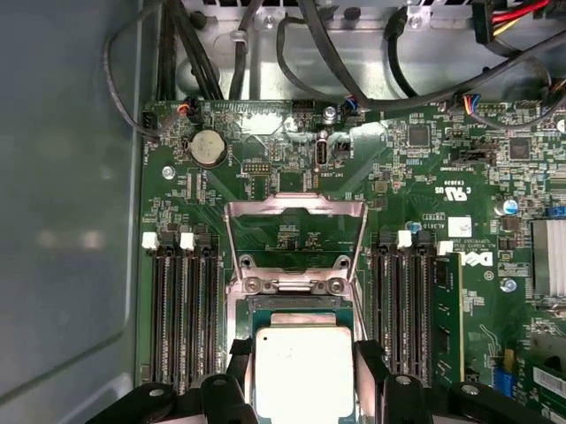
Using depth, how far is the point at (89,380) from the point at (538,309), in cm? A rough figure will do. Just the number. 24
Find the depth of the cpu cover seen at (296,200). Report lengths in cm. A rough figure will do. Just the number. 20
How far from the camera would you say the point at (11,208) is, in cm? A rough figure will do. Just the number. 11
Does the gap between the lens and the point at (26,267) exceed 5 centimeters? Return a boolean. true
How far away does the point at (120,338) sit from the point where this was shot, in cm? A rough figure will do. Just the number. 19
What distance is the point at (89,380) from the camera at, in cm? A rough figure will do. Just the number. 16
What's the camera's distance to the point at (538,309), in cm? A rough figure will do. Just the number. 19
